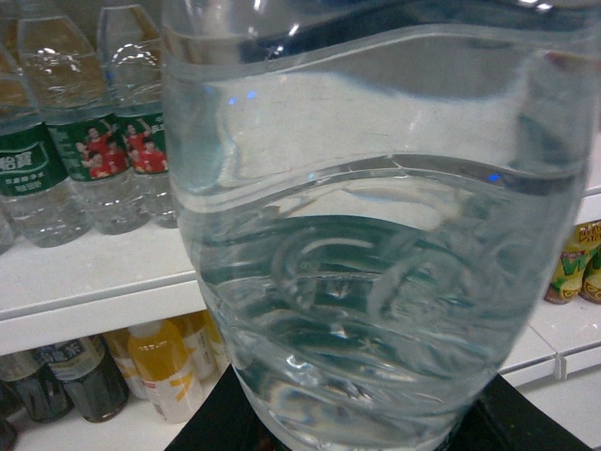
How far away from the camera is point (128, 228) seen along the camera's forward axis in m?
0.398

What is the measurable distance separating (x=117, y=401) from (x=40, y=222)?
0.997 feet

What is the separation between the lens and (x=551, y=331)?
2.047 ft

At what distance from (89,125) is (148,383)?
1.043ft

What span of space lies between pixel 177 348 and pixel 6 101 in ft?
1.033

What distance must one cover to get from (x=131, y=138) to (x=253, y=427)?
334mm

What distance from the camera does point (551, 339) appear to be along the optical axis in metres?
0.610

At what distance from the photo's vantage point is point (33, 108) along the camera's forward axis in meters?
0.325

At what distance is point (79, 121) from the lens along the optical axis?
0.329 m

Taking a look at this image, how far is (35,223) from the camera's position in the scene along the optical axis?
1.214 ft

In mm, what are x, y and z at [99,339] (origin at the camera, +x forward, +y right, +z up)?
(498, -278, -144)

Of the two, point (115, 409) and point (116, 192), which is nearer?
point (116, 192)

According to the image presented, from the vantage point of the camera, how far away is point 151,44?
0.320 metres

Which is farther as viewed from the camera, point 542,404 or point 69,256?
point 542,404

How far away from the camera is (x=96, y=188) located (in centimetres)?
36.2

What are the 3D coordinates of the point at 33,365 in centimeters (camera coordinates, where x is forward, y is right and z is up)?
(49.3, -36.2, -17.6)

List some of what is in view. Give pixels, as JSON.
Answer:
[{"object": "water bottle", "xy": [376, 245]}]

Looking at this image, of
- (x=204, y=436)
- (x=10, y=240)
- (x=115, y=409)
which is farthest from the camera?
(x=115, y=409)
